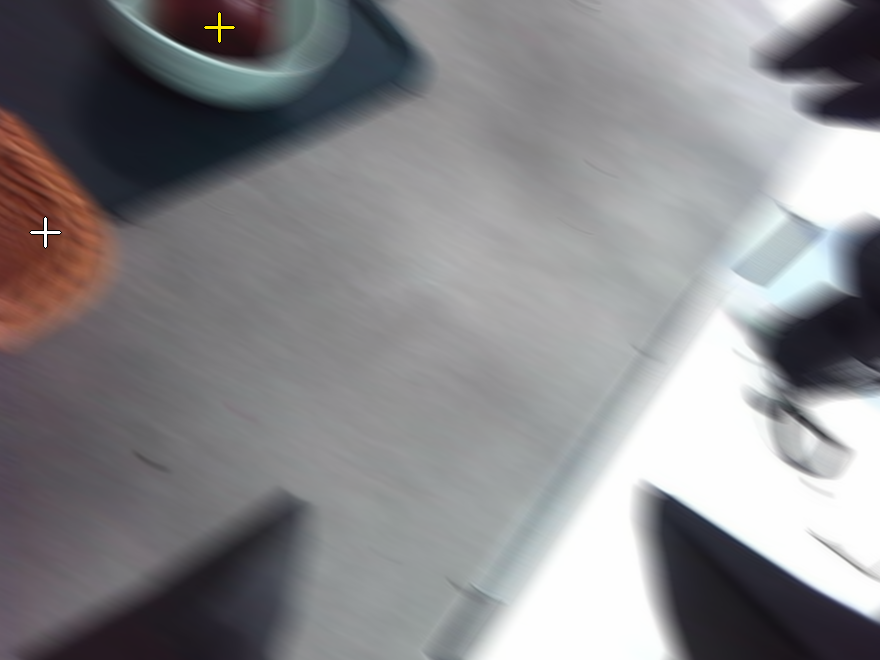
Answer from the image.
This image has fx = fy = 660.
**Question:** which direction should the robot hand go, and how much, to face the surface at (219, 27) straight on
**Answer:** left by 13.3 cm; up by 10.7 cm

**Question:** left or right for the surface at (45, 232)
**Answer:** left

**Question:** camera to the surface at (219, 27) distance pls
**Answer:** 33.9 cm

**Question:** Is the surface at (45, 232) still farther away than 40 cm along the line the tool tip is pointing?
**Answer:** no

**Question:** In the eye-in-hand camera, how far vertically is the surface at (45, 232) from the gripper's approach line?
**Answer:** up by 2.5 cm

